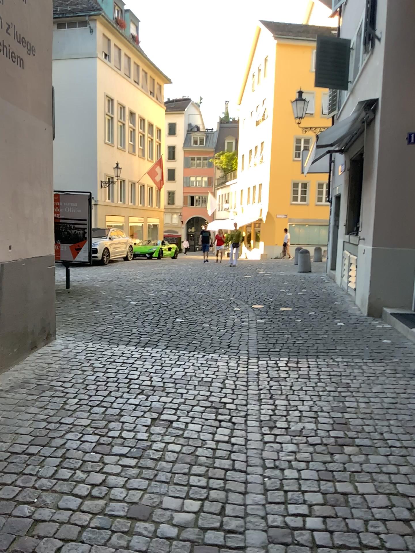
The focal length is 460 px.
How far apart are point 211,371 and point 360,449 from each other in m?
1.67

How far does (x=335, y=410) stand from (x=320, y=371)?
2.83ft

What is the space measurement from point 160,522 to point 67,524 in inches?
15.5

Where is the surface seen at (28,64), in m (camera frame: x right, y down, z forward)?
(-1.55, -1.79, 4.00)

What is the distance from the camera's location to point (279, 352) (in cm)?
478

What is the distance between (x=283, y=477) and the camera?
2430 millimetres

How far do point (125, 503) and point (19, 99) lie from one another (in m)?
3.28

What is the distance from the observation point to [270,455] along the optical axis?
8.73 ft

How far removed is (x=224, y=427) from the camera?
9.88 ft

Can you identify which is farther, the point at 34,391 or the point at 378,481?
the point at 34,391

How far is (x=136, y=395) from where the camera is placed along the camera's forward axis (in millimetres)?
3449

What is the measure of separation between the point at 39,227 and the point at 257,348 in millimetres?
2530

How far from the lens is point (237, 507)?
2.16 m

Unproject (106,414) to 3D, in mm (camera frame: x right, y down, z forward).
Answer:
(-671, 962, 3064)

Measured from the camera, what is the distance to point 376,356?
462cm

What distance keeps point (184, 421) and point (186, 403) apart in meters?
0.29

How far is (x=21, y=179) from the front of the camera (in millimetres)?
3939

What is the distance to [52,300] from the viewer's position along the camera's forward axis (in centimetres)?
476

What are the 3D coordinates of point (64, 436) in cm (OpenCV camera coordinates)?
(-84, 99, 273)
